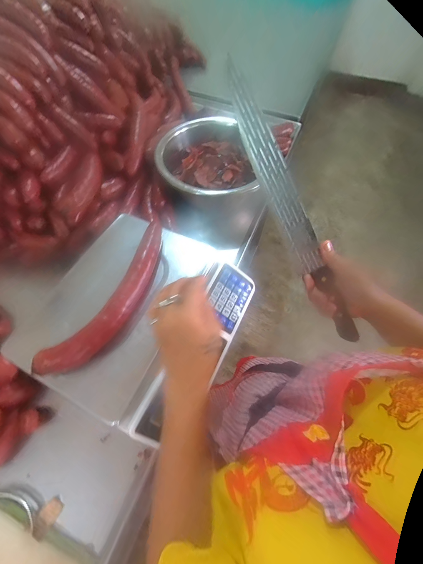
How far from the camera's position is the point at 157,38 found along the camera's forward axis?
2.818ft

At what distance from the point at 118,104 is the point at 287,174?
529mm

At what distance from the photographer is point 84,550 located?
1.075 ft

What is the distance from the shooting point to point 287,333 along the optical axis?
136.2cm

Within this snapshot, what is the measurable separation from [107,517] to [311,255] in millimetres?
496

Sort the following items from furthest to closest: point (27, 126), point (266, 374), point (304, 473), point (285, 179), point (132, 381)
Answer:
point (27, 126) > point (266, 374) > point (132, 381) > point (285, 179) > point (304, 473)

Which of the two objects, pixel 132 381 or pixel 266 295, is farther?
pixel 266 295

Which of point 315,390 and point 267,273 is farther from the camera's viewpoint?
point 267,273

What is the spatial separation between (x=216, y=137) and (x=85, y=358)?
0.67 metres

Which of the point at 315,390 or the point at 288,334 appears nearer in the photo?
the point at 315,390

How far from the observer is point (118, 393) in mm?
335

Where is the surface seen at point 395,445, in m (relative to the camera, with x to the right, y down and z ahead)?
(0.137, 0.122, 0.173)

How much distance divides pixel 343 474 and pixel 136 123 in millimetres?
724

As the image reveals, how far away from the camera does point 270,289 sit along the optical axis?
1.51 metres

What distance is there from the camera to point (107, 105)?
575 mm

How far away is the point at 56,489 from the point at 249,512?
0.35m

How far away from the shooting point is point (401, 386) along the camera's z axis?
19.7cm

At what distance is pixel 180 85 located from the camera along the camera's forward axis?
810 millimetres

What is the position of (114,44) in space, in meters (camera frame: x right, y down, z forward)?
(-0.267, -0.653, 0.639)

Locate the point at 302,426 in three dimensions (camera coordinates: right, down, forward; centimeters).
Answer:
(9.0, 14.4, 23.1)

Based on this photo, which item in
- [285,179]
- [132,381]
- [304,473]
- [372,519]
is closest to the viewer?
[372,519]

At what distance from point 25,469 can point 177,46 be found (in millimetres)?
1387

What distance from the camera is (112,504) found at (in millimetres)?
357
